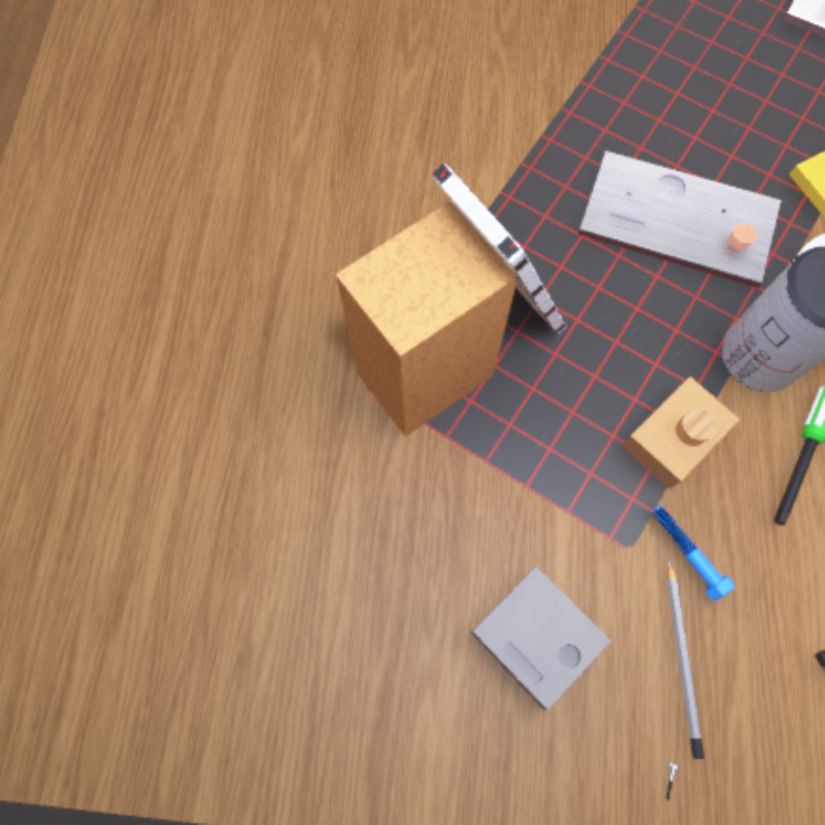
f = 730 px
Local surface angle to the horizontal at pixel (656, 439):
1°
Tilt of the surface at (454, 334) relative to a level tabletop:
90°
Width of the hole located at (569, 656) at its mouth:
16 millimeters
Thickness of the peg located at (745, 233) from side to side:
20 millimeters
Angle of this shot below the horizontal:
71°
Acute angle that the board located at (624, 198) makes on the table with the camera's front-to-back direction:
69°
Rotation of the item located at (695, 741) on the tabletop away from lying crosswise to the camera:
88°
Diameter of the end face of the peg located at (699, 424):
25 millimeters
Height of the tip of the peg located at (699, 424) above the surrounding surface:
16 millimeters
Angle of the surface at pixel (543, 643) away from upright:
90°
